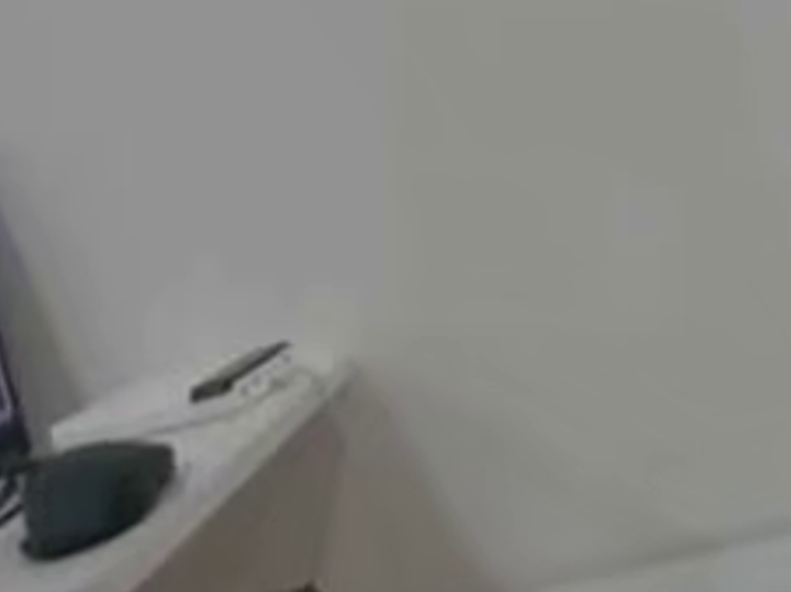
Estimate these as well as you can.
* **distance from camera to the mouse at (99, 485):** 574 millimeters.
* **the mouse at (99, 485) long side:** 75 millimeters.
